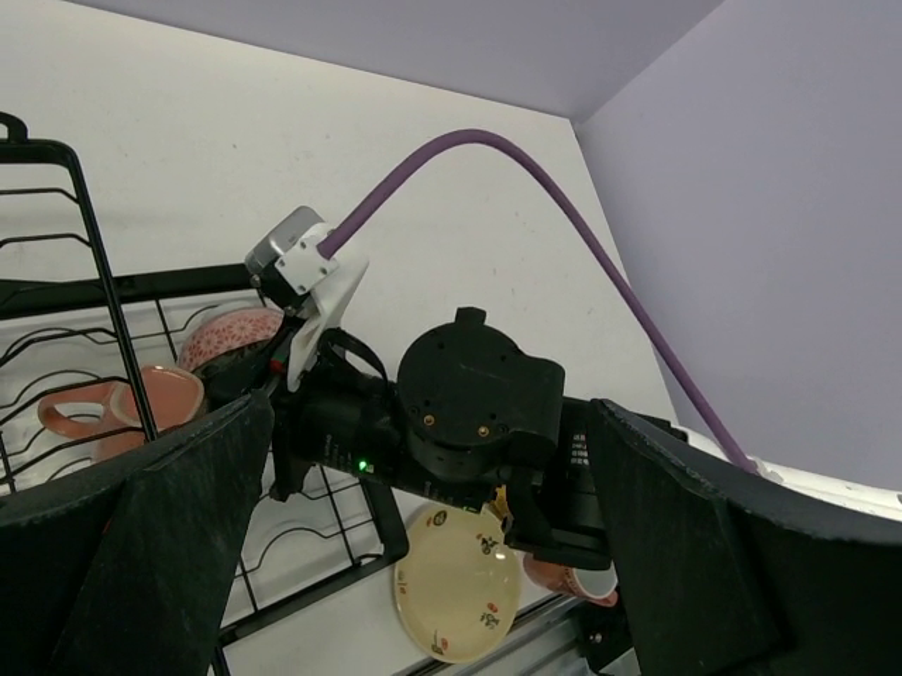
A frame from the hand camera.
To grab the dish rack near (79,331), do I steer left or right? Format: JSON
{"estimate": "left"}
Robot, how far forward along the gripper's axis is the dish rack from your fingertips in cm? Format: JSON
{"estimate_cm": 20.2}
